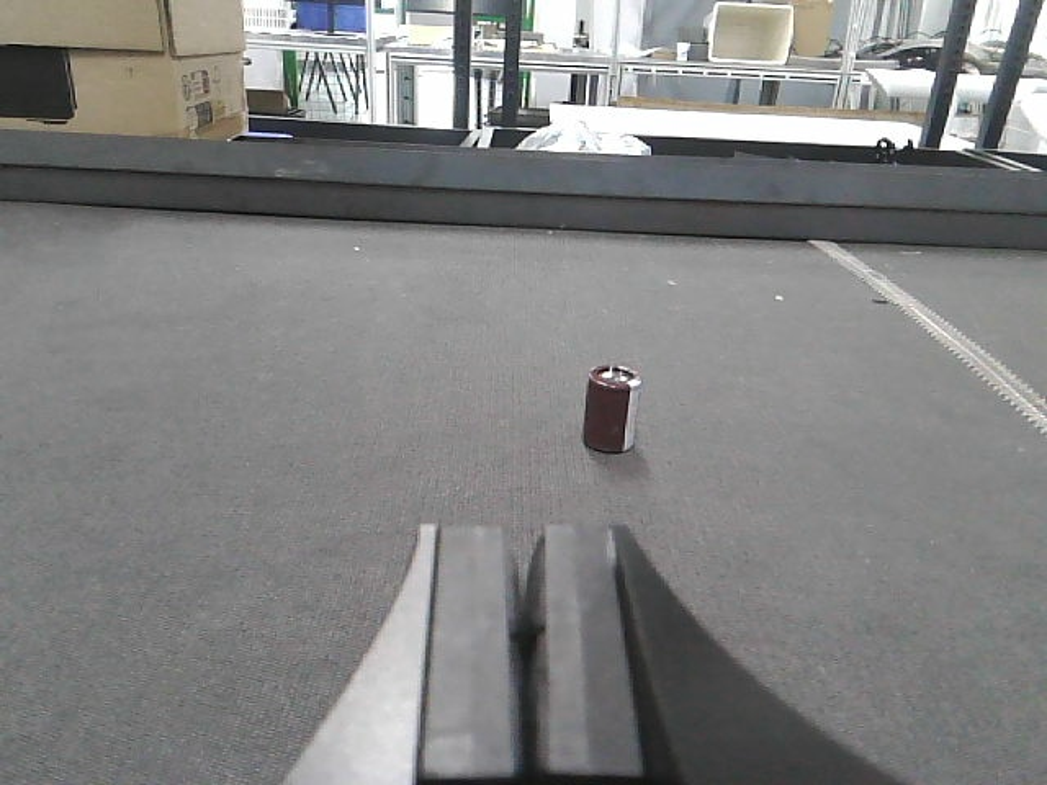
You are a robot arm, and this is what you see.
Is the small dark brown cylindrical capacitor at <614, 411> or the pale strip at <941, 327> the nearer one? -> the small dark brown cylindrical capacitor
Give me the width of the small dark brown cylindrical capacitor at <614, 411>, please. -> roughly 1 inch
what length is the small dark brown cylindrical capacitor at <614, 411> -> roughly 2 inches
